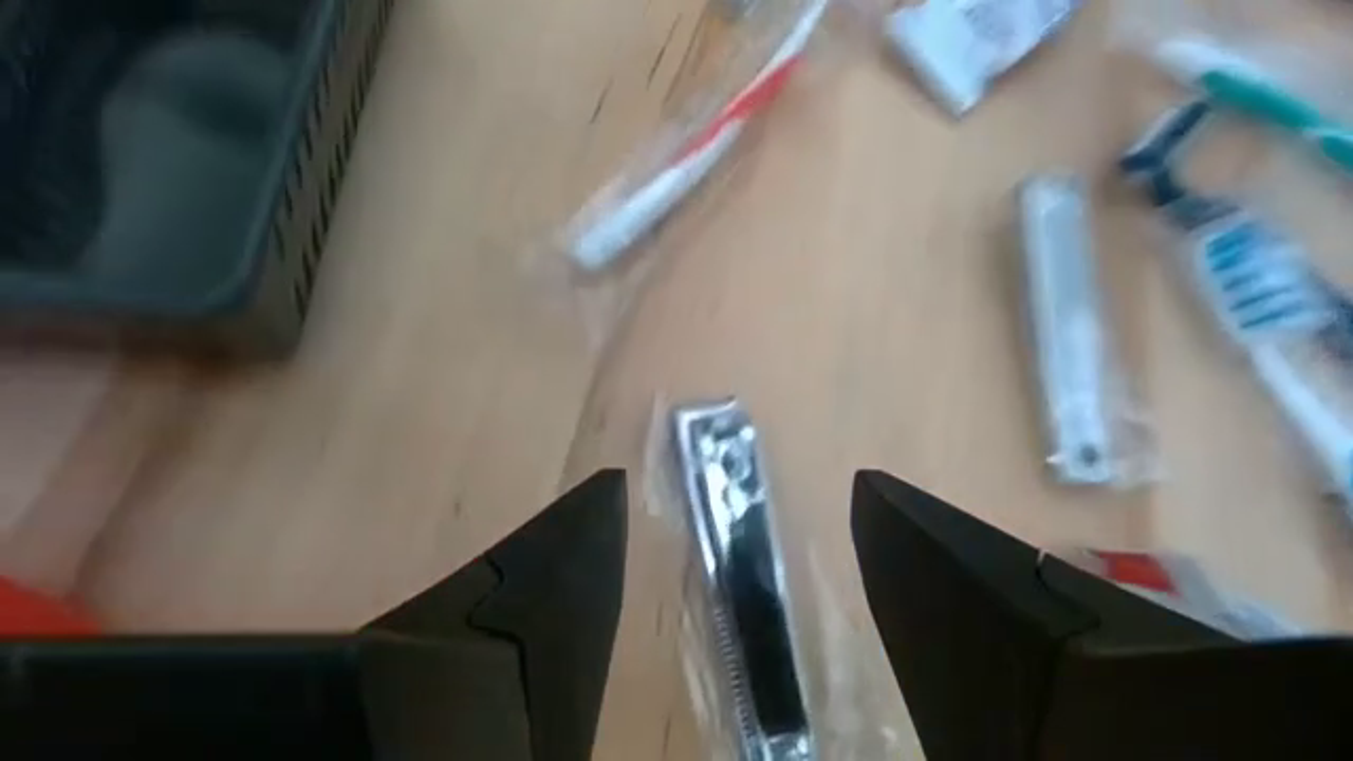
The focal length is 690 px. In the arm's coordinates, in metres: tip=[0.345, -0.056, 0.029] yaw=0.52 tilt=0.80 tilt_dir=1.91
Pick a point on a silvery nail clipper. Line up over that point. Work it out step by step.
Silvery nail clipper: pixel (734, 576)
Going straight down, the gripper lands at: (699, 552)
Gap right in the picture ≈ 0.008 m
Gap up in the picture ≈ -0.004 m
Picture right, in the arm's axes = (cos(yaw), sin(yaw)) = (cos(0.52), sin(0.52)) = (0.868, 0.497)
Picture up, in the arm's axes = (-sin(yaw), cos(yaw)) = (-0.497, 0.868)
Move = gap right × picture right + gap up × picture up = 0.008 × (0.868, 0.497) + (-0.004) × (-0.497, 0.868) = (0.009, 0.001) m
New position = tip + move = (0.345, -0.056) + (0.009, 0.001) = (0.354, -0.055) m
Length of the move = √(0.009² + 0.001²) = 0.009 m
Lined up before moving (within 0.02 m)? 0.009 < 0.02, so yes
